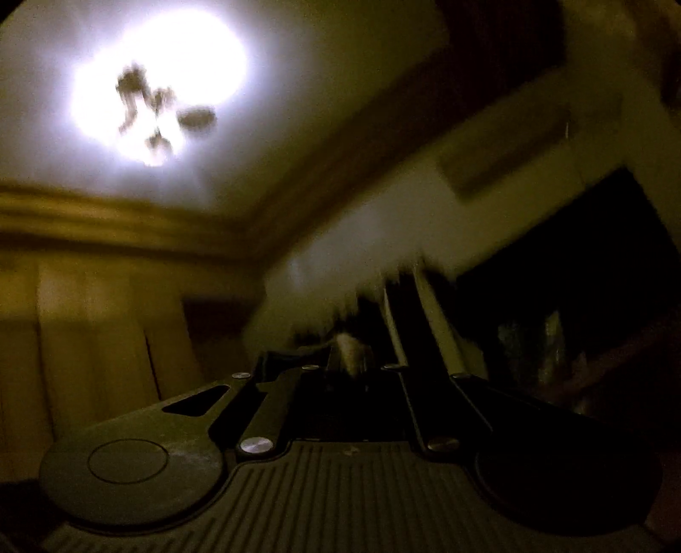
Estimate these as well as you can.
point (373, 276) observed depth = 208.9 cm.
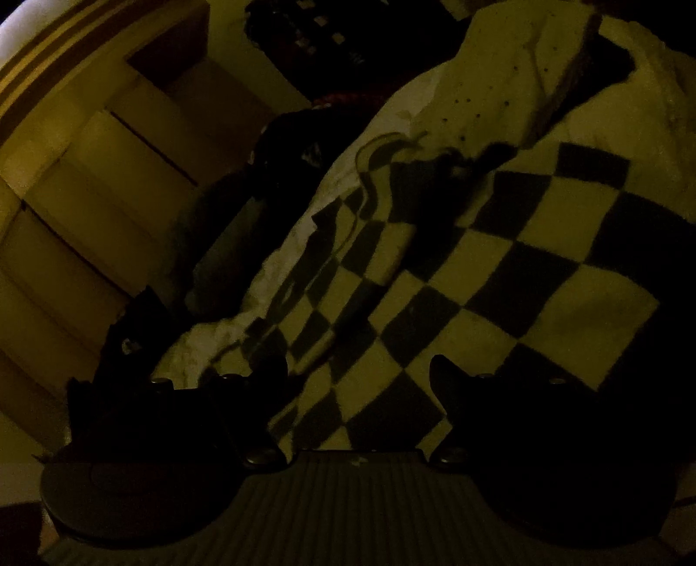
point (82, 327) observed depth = 125.3 cm.
